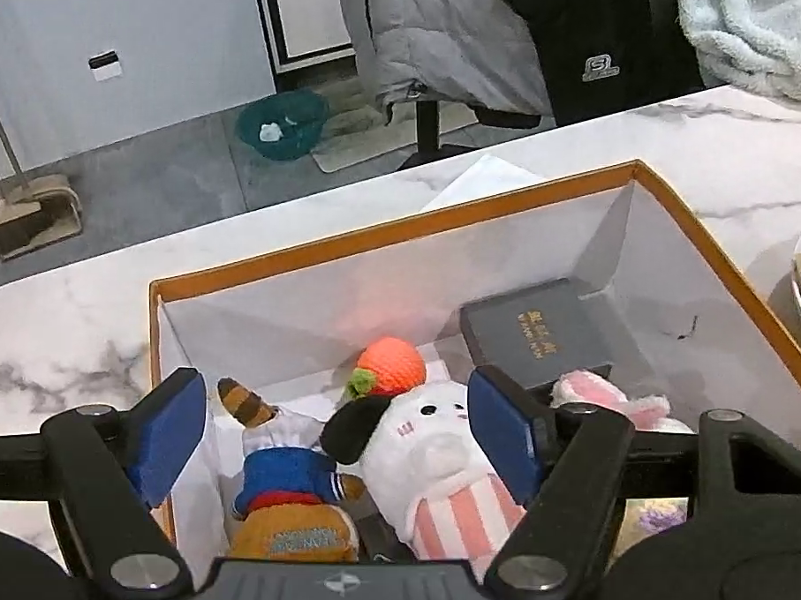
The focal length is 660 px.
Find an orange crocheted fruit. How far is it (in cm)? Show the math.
Location: (392, 363)
Opposite edges: (357, 364), (425, 369)
Apparent span = √((425 − 357)² + (369 − 364)²) = 68 px
True span ≈ 3.8 cm
Depth = focal length × true span ÷ apparent span = 660 × 3.8 ÷ 68 = 36.9 cm
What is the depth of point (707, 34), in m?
0.578
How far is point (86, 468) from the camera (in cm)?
7.8
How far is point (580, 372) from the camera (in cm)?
31.0
